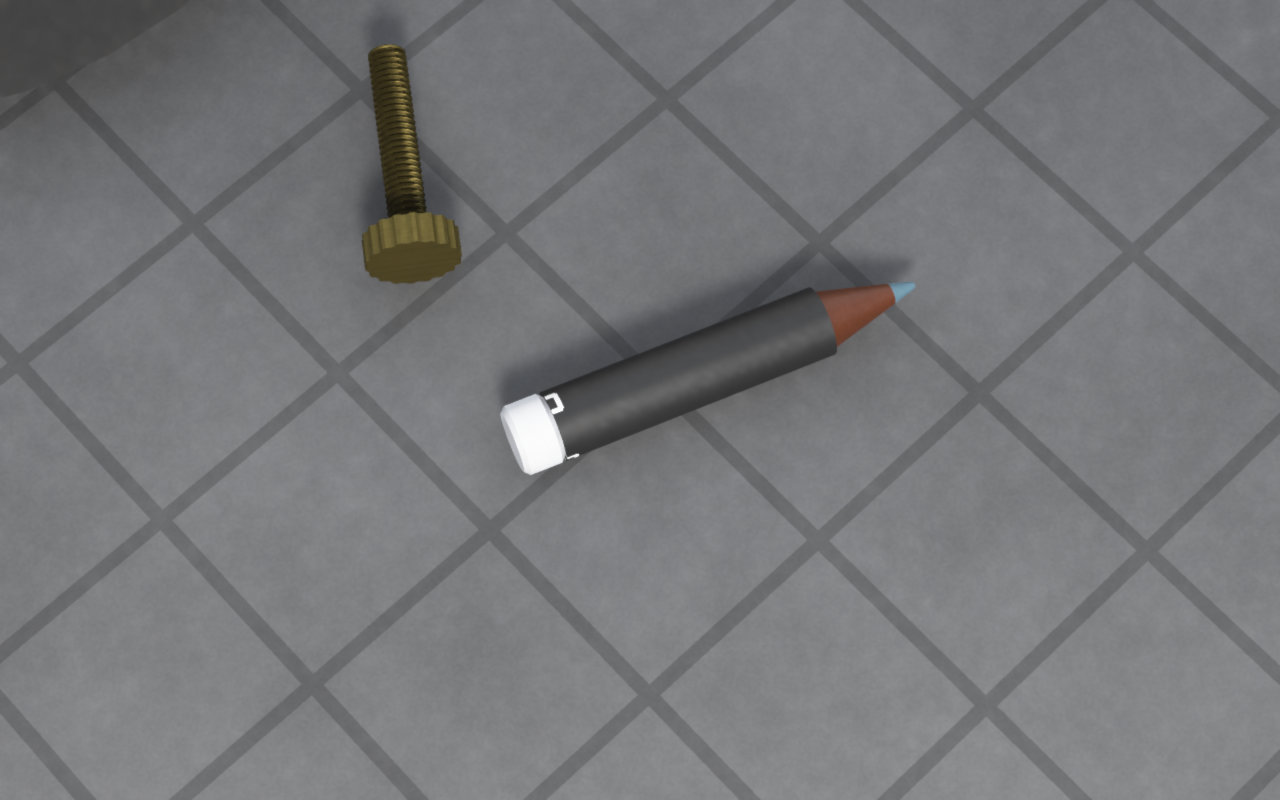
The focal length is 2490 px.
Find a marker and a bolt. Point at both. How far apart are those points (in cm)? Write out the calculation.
Marker: at (689, 372), depth ≈ 47.6 cm
Bolt: at (408, 224), depth ≈ 48.2 cm
Offset in the image plane ≈ 6.1 cm
Depth offset = 48.2 − 47.6 = 0.6 cm
Distance = √(offset in the image plane² + depth offset²) = √(6.1² + 0.6²) = 6.1 cm
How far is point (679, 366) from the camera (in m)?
0.48
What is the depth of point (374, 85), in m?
0.50
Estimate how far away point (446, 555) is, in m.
0.48
